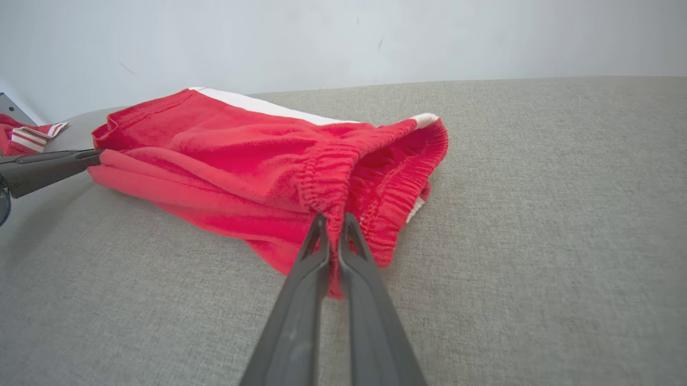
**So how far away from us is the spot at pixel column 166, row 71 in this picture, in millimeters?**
535 millimeters

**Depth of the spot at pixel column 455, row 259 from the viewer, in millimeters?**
135 millimeters

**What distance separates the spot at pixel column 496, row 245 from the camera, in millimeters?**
137 millimeters

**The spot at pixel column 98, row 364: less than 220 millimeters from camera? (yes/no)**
yes

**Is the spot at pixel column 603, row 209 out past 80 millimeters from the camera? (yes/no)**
yes

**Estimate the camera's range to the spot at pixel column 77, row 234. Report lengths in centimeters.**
19.7 centimeters

